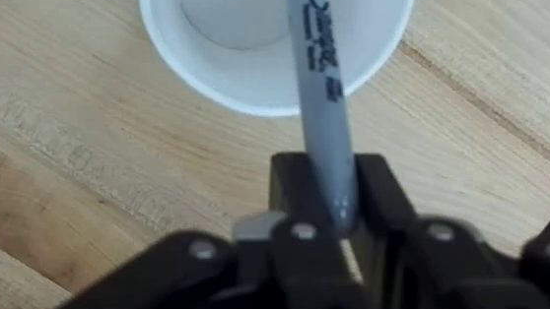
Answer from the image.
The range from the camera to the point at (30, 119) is 13 in.
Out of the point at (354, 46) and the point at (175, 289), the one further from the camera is the point at (354, 46).
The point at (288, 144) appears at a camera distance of 14 in.
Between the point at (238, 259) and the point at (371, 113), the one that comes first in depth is the point at (238, 259).
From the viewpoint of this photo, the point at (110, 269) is 14 in away.
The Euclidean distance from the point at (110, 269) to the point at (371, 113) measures 6 in.
